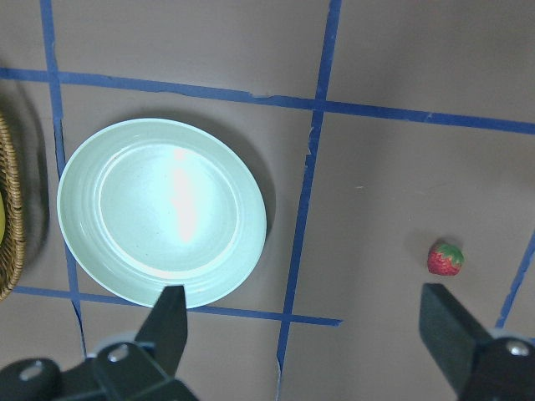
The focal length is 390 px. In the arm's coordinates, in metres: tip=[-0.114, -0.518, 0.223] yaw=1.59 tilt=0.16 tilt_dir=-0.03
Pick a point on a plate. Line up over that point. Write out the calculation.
Plate: at (163, 210)
Where the gripper would land: (292, 156)
Gap right in the image ≈ -0.127 m
Gap up in the image ≈ -0.052 m
Image right, in the arm's axes = (cos(yaw), sin(yaw)) = (cos(1.59), sin(1.59)) = (-0.019, 1.000)
Image up, in the arm's axes = (-sin(yaw), cos(yaw)) = (-1.000, -0.019)
Move = gap right × image right + gap up × image up = -0.127 × (-0.019, 1.000) + (-0.052) × (-1.000, -0.019) = (0.054, -0.126) m
New position = tip + move = (-0.114, -0.518) + (0.054, -0.126) = (-0.060, -0.644) m
Length of the move = √(0.054² + (-0.126)²) = 0.137 m
Lined up to begin with (within 0.02 m)? 0.137 ≥ 0.02, so no
